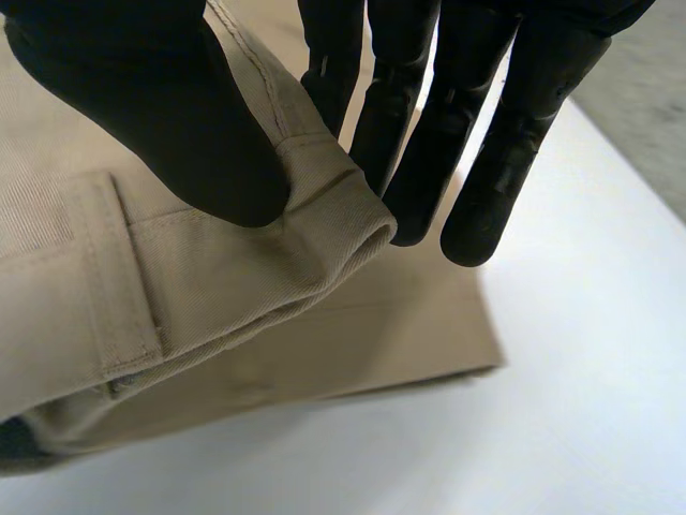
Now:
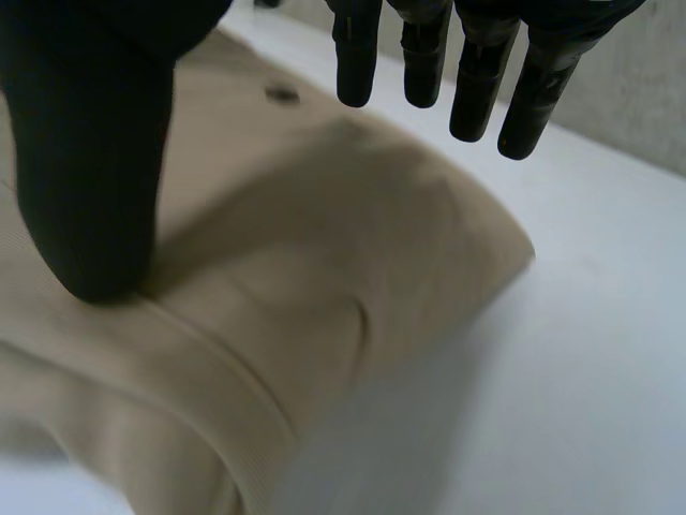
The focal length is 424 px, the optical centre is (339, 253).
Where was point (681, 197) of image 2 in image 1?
[612, 174]
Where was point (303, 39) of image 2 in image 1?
out of view
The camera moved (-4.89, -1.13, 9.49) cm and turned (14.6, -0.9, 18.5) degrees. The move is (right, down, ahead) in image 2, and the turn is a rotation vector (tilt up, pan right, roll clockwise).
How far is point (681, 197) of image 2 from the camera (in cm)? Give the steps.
Match in image 1: (612, 174)
Lens distortion: small
Without the rotation = (612, 174) rotated by (-14.6, 0.9, -18.5) degrees = (589, 200)
Disparity in x = 589 - 681 = -92 px
Pixels from centre = 589 - 339 = 250 px
Depth = (focal length · move right - pixels from centre · move ahead) / disparity = (424 · (-4.89) - 250 · 9.49) / (-92) = (-2073.36 - 2372.5) / (-92) = -4445.86 / (-92) = 48.3 cm
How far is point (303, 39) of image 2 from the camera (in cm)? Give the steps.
Match in image 1: out of view, so can't triangulate
Depth ≈ 72.5 cm
